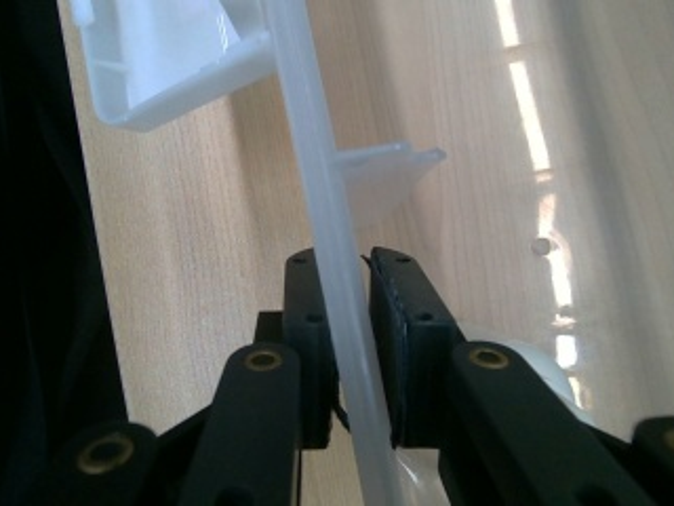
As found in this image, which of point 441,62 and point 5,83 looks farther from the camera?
point 5,83

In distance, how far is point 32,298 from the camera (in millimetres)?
196

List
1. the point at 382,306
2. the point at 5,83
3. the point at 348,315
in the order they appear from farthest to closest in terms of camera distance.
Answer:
the point at 5,83
the point at 382,306
the point at 348,315

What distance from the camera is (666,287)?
6.57 inches

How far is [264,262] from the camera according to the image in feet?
0.544

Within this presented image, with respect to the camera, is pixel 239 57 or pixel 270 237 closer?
pixel 239 57

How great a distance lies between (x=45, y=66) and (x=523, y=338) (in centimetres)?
24.8

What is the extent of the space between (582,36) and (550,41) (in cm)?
1.1

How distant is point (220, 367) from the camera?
0.164 meters

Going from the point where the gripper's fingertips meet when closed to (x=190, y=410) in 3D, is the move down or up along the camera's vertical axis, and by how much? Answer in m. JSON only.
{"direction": "down", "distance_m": 0.051}

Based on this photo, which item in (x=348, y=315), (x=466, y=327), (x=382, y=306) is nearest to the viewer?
(x=348, y=315)

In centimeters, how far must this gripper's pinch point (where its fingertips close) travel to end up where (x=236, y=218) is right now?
6.9

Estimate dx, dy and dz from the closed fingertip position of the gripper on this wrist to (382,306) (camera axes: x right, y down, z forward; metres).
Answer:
(0.006, 0.003, -0.031)

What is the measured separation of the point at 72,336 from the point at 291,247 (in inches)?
4.91

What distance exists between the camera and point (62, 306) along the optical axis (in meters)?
0.206

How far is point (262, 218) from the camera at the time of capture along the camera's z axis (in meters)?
0.166

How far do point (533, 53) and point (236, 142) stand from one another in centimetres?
11.2

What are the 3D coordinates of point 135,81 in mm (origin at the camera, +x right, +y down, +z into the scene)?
(-45, -38, 99)

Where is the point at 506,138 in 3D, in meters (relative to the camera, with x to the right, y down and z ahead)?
(0.061, -0.041, 0.168)

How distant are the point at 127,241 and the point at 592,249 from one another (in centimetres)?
16.8

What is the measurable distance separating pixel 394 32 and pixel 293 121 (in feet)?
0.420

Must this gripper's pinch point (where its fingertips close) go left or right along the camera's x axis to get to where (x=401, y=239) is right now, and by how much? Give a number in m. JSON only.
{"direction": "right", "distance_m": 0.021}

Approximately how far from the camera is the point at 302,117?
61mm

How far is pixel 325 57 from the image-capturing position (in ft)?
0.551

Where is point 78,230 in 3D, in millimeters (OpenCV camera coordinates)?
(-125, -11, 214)

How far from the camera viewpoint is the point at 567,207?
16.7cm

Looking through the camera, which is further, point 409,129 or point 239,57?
point 409,129
